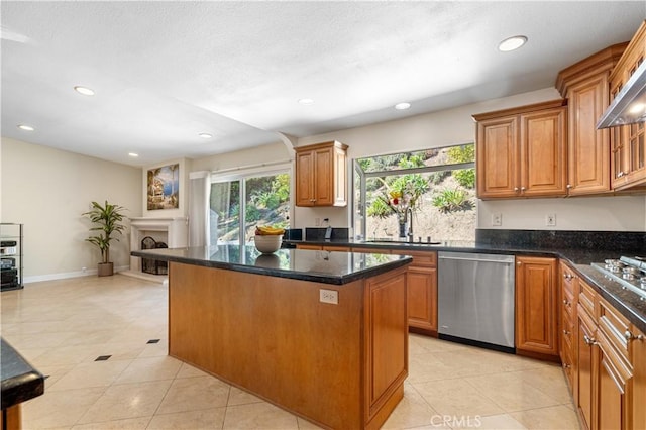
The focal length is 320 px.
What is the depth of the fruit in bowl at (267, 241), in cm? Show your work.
Edge pixels: (254, 236), (283, 236)
Real span ≈ 22.0 cm
Span in the image = 283 - 254 = 29 px
Depth = focal length · real span / span in the image = 320 · 22.0 / 29 = 242.8 cm
